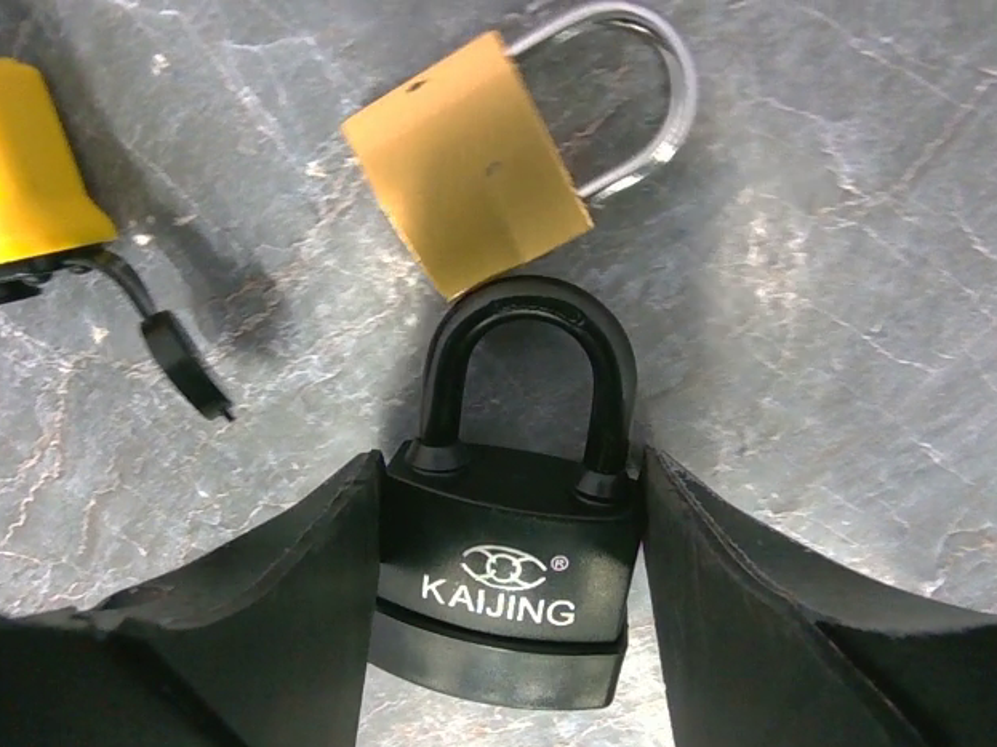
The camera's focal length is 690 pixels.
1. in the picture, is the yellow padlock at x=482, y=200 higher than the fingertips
Yes.
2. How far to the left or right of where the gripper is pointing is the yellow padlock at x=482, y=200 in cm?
0.5 centimetres left, roughly.
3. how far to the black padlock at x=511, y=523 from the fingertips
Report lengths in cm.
approx 2.3 centimetres
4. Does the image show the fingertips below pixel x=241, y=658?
No.
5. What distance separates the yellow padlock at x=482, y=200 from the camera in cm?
I'd say 11.9 centimetres.
